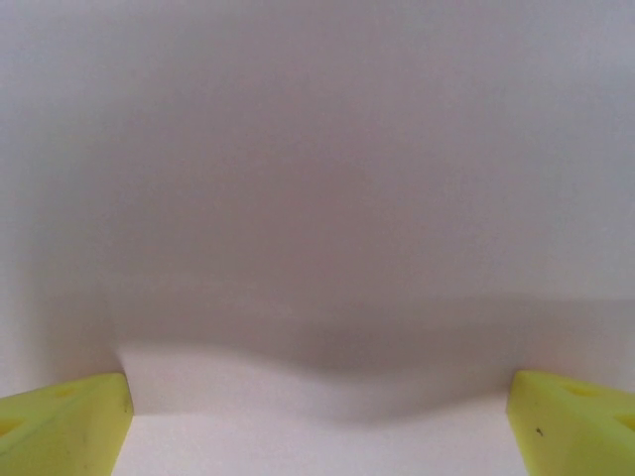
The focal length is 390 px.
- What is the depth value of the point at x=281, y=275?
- In camera coordinates, the point at x=281, y=275 has a depth of 8.1 cm.
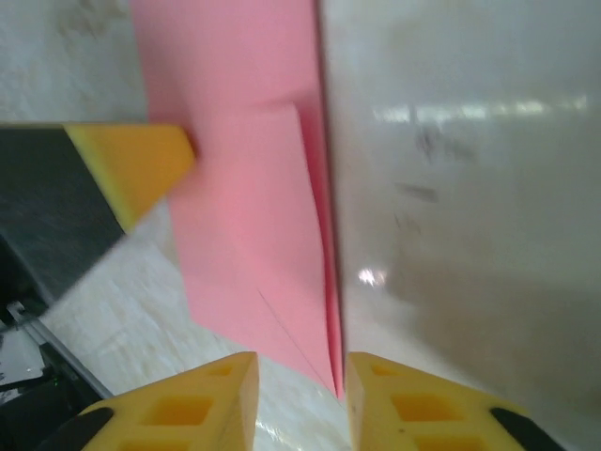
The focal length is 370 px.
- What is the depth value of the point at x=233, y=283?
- In camera coordinates, the point at x=233, y=283 has a depth of 14.9 cm.
